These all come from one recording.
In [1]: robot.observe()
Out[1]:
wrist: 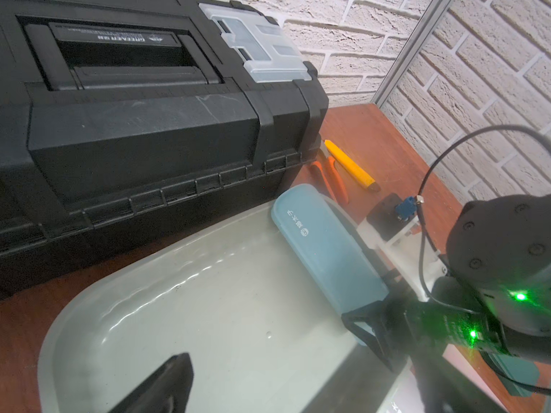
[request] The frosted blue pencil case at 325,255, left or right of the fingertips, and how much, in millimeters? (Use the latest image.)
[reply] 24 to the right
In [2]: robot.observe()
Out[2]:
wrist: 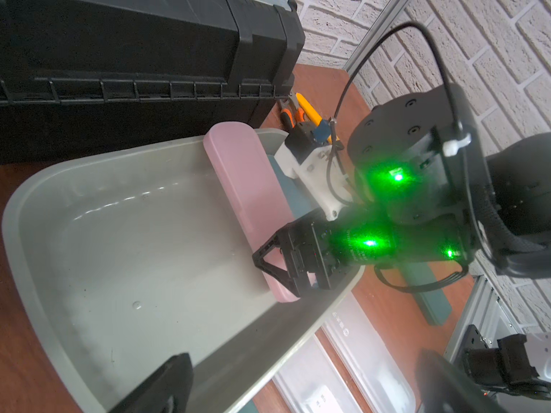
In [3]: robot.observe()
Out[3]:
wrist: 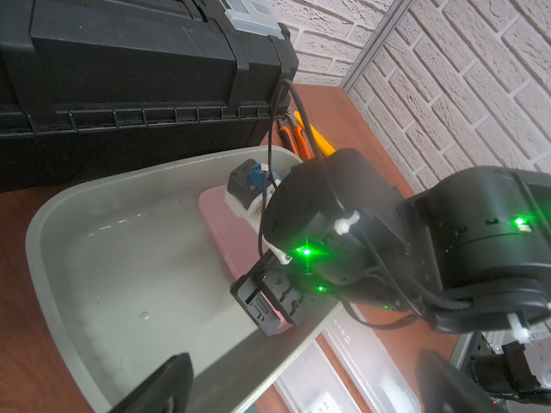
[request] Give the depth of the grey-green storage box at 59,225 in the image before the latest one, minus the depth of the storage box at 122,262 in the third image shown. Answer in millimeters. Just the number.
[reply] -42
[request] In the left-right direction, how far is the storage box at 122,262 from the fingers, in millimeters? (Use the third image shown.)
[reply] 206 to the left
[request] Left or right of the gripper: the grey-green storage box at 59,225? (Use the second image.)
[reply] left
